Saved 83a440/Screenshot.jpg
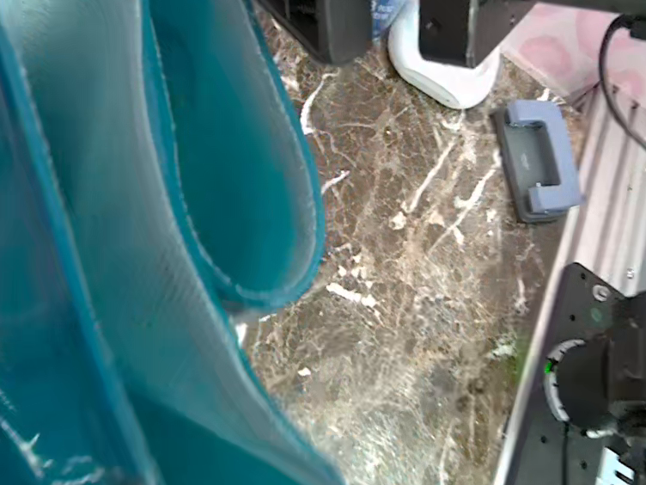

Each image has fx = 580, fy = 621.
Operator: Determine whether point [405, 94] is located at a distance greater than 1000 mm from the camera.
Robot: no
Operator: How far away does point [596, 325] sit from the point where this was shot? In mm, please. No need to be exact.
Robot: 497
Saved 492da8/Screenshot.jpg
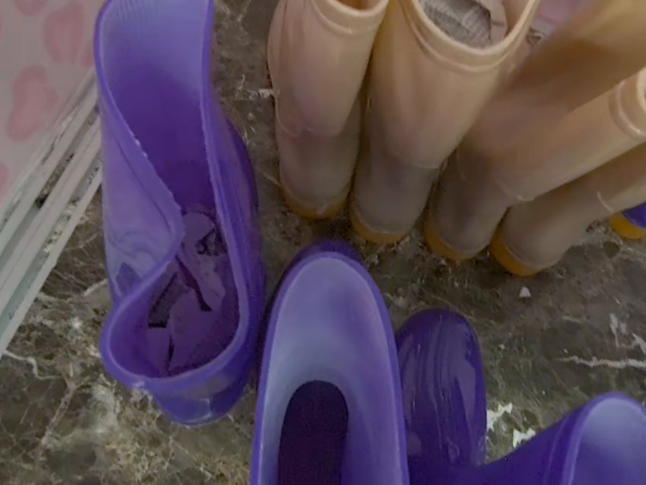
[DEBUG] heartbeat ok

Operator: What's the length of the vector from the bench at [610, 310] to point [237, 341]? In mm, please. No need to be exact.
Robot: 422
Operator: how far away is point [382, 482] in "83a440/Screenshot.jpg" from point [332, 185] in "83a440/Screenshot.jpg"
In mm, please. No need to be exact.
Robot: 205
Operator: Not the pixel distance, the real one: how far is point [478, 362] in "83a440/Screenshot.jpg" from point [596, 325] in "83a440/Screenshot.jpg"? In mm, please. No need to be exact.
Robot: 128
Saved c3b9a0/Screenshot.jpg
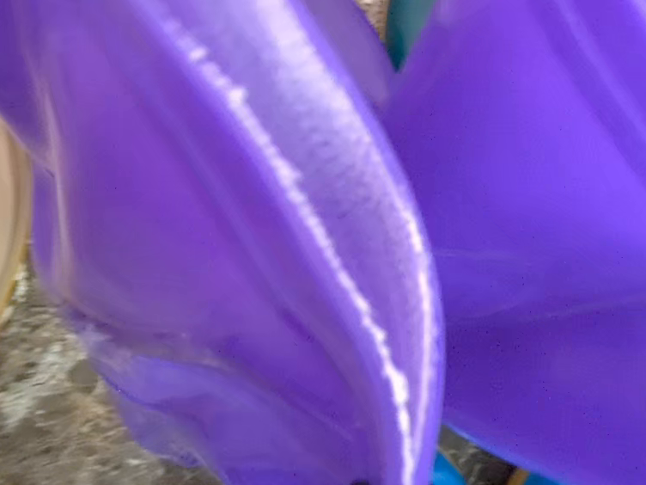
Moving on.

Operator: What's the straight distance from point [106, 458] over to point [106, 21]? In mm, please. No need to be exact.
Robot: 278
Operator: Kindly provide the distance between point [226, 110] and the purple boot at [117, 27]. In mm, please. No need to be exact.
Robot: 19
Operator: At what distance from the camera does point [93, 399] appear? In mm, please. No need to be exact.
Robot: 316
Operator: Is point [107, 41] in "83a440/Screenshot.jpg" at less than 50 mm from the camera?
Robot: no
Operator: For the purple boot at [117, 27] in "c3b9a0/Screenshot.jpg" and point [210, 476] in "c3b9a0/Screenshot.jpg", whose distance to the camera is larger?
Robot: point [210, 476] in "c3b9a0/Screenshot.jpg"
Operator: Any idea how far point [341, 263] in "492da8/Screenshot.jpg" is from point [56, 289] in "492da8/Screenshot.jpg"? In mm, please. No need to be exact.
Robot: 336
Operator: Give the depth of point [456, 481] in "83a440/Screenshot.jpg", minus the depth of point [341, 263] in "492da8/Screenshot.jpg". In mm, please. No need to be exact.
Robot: 231
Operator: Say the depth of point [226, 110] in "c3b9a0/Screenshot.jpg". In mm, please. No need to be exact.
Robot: 72
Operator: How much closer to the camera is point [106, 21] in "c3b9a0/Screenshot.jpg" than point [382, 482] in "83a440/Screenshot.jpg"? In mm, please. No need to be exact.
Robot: 331
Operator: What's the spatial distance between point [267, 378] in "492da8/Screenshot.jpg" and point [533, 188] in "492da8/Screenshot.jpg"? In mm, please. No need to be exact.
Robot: 220
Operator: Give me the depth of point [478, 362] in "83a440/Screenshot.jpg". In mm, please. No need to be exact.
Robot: 457
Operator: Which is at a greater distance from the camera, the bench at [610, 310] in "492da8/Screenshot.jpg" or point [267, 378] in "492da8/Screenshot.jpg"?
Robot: bench at [610, 310] in "492da8/Screenshot.jpg"
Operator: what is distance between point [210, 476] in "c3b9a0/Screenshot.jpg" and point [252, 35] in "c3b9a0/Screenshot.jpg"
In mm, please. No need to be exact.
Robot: 287
